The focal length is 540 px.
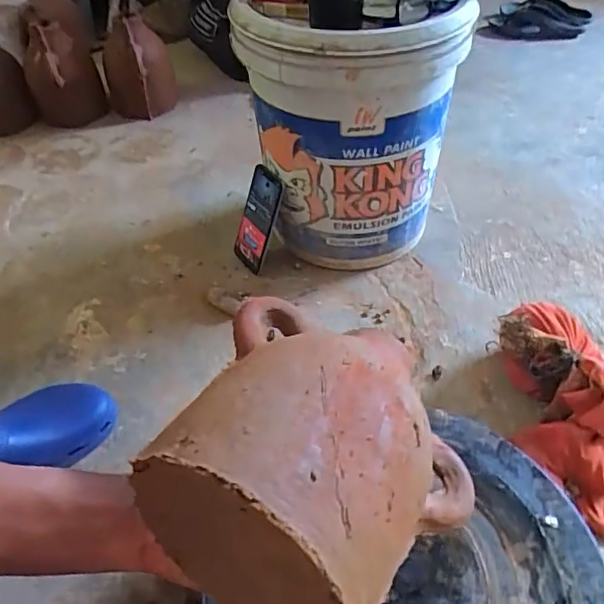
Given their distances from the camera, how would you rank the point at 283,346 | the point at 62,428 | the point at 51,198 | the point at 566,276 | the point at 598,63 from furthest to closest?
the point at 598,63, the point at 51,198, the point at 566,276, the point at 62,428, the point at 283,346

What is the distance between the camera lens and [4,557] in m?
0.359

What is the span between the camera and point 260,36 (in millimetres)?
633

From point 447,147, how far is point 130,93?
736 mm

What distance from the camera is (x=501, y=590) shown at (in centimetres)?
46.0

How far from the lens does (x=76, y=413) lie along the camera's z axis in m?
0.639

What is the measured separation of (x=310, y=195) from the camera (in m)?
0.764

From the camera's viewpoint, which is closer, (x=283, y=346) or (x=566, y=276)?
(x=283, y=346)

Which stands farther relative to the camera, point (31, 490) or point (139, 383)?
point (139, 383)

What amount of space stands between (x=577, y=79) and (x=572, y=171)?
0.382 metres

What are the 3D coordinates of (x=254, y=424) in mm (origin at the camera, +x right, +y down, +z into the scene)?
(-25, 64, 286)

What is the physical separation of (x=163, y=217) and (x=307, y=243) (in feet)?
1.012

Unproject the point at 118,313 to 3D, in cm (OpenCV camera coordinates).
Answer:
(-27.5, 1.6, 81.2)

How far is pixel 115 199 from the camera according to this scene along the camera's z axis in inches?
40.58

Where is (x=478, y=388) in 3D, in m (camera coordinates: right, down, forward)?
(0.230, 0.112, 0.699)

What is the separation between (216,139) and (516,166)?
0.612m

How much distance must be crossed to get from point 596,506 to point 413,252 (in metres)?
0.449

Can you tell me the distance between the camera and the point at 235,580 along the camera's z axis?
31.1cm

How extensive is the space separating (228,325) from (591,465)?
486mm

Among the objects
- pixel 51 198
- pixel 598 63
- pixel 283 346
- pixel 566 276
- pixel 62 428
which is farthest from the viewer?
pixel 598 63

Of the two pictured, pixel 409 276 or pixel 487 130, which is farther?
pixel 487 130

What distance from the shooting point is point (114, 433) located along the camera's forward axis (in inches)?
26.49

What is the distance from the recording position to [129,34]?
3.686 ft
